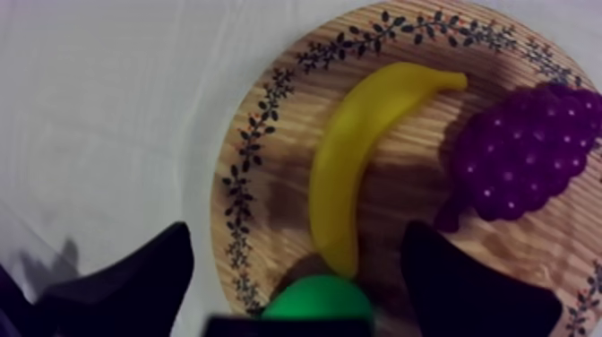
Measure the straight-line distance from the pear at (318, 299) to the spot at pixel (306, 30).
(A) 39.0 cm
(B) 18.0 cm
(C) 8.3 cm
B
Which is farther from the spot the photo was taken from, the banana at (357, 152) or the spot at pixel (144, 139)?
(A) the banana at (357, 152)
(B) the spot at pixel (144, 139)
B
So which is further, the spot at pixel (306, 30) or the spot at pixel (421, 20)?
(A) the spot at pixel (421, 20)
(B) the spot at pixel (306, 30)
B
How far does the camera sit from the pear at (318, 299)?
(A) 59.7 cm
(B) 33.7 cm
(C) 19.0 cm
(D) 105.7 cm
C
Between the spot at pixel (481, 170) and the banana at (357, 152), what's the distance?
(A) 10.1 cm
(B) 4.9 cm
(C) 7.0 cm
C
